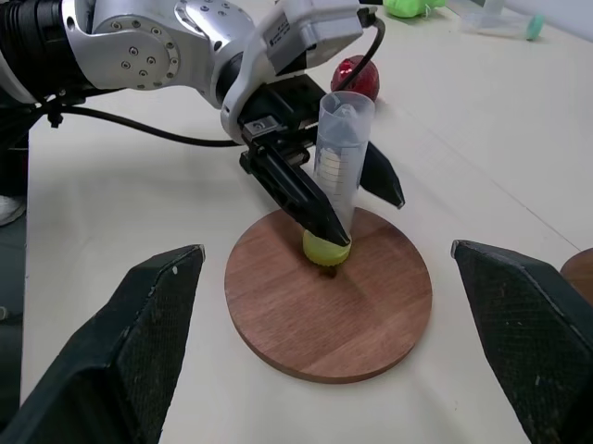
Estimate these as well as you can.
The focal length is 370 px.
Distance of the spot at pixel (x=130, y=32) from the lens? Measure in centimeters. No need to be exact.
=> 23
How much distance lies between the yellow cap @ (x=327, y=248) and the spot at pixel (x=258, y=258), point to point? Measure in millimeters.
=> 52
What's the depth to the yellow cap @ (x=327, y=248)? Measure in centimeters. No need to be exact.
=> 24
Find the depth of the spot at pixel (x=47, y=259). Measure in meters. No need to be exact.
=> 0.28
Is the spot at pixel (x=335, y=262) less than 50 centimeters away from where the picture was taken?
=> Yes.
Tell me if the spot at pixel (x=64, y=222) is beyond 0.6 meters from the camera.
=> No.
